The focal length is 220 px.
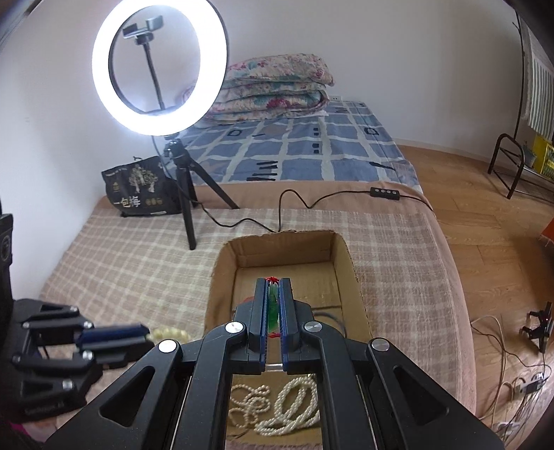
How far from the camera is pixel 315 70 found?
28.90 inches

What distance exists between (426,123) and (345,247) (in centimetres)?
154.6

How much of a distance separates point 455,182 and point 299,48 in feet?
4.16

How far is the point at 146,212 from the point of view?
47.4cm

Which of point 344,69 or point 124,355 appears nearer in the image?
point 124,355

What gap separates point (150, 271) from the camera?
1.171 ft

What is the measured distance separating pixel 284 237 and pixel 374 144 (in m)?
0.59

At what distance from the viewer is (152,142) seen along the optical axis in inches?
32.30

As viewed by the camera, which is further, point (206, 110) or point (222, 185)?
point (222, 185)

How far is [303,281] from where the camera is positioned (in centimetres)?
30.7

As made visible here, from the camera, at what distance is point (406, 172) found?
0.52m

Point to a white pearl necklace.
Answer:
(291, 408)

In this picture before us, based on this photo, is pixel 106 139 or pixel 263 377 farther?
pixel 106 139

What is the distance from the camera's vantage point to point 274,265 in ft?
1.09

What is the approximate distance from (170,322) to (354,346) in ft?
0.99

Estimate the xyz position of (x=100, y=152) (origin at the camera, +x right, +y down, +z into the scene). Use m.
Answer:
(-0.629, -0.262, 0.551)

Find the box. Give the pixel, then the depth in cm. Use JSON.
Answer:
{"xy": [342, 248], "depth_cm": 28.0}

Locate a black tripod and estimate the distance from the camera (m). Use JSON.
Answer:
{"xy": [183, 191], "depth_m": 0.363}

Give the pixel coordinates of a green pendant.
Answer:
(273,305)

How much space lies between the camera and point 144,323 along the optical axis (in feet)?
0.91

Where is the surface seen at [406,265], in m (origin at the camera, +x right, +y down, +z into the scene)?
(0.207, 0.064, 0.299)

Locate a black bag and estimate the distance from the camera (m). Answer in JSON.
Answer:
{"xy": [137, 186], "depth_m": 0.443}
